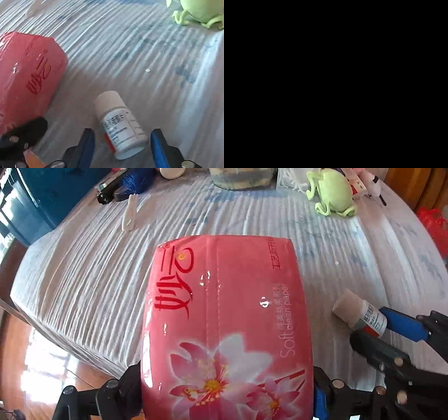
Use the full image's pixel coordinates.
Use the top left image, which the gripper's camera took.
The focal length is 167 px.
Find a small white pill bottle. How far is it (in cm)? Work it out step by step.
Pixel: (120, 124)
Endpoints: (103, 132), (133, 115)
Size in pixels = sqrt((133 - 103)^2 + (132 - 115)^2) = 34 px
Real size: about 2.4 cm
Depth = focal length * real size / size in pixels = 167 * 2.4 / 34 = 11.8 cm
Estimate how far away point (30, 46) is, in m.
0.122
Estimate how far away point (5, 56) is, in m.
0.121
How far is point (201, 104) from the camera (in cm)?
13.8
